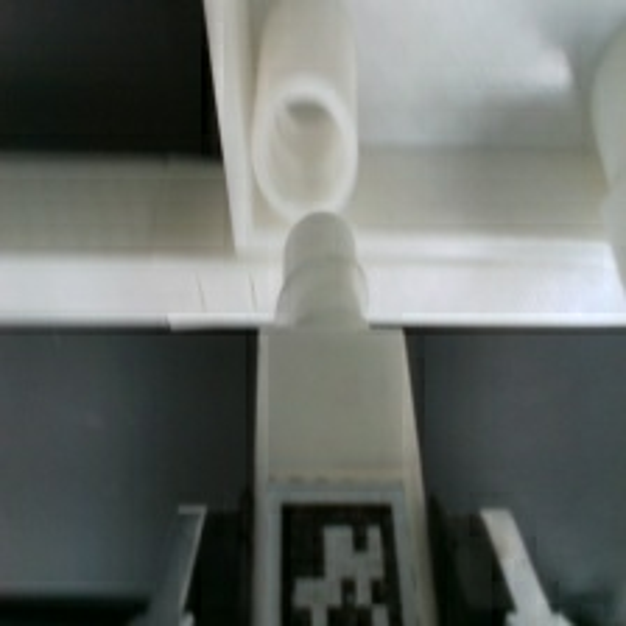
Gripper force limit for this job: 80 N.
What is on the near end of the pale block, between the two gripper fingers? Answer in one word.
Marker
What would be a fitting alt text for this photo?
A pale block with a rounded peg and a black-and-white marker points toward a hollow white tube.
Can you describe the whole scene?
A pale, squared piece with a rounded tip sits between two gripper fingers, with a black-and-white pattern on its near end. Ahead of it is a white structure with a hollow round tube, and part of another rounded white shape shows at the right edge. The areas around them are dark grey and black.
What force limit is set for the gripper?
80 N
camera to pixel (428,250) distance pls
~158 mm
